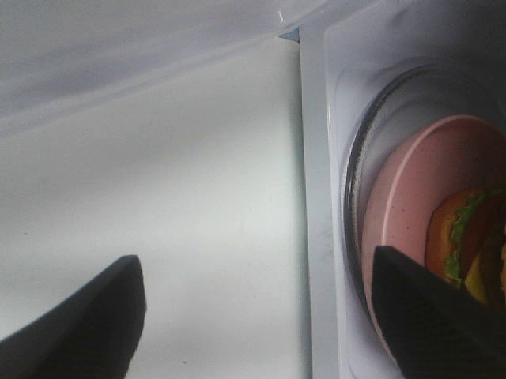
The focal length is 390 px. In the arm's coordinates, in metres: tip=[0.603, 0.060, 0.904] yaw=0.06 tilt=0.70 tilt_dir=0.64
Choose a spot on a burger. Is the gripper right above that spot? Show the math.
Burger: at (460, 237)
Where the gripper would land: (109, 238)
Offset right in the picture ~ 0.212 m
Offset up in the picture ~ -0.004 m
Picture right, in the arm's axes = (cos(yaw), sin(yaw)) = (cos(0.06), sin(0.06)) = (0.998, 0.060)
Picture up, in the arm's axes = (-sin(yaw), cos(yaw)) = (-0.060, 0.998)
Move = offset right * picture right + offset up * picture up = 0.212 * (0.998, 0.060) + (-0.004) * (-0.060, 0.998) = (0.212, 0.009) m
Target = tip + move = (0.603, 0.060) + (0.212, 0.009) = (0.815, 0.069) m
Length of the move = sqrt(0.212**2 + 0.009**2) = 0.212 m
Lined up (within 0.02 m)? 0.212 >= 0.02, so no
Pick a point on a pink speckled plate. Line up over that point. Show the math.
Pink speckled plate: at (399, 214)
Where the gripper would land: (109, 238)
Offset right in the picture ~ 0.187 m
Offset up in the picture ~ 0.011 m
Picture right, in the arm's axes = (cos(yaw), sin(yaw)) = (cos(0.06), sin(0.06)) = (0.998, 0.060)
Picture up, in the arm's axes = (-sin(yaw), cos(yaw)) = (-0.060, 0.998)
Move = offset right * picture right + offset up * picture up = 0.187 * (0.998, 0.060) + 0.011 * (-0.060, 0.998) = (0.186, 0.022) m
Target = tip + move = (0.603, 0.060) + (0.186, 0.022) = (0.789, 0.082) m
Length of the move = sqrt(0.186**2 + 0.022**2) = 0.187 m
Lined up to begin with (within 0.02 m)? 0.187 >= 0.02, so no
